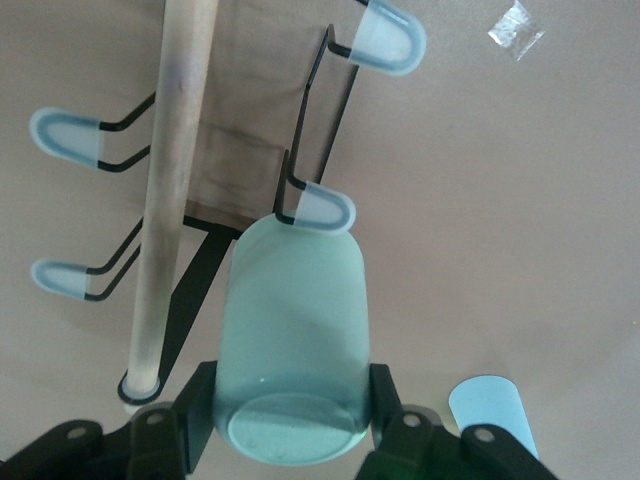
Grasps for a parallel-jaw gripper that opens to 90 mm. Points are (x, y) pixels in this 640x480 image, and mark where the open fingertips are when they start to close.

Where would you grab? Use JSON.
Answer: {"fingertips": [[110, 73], [130, 181]]}

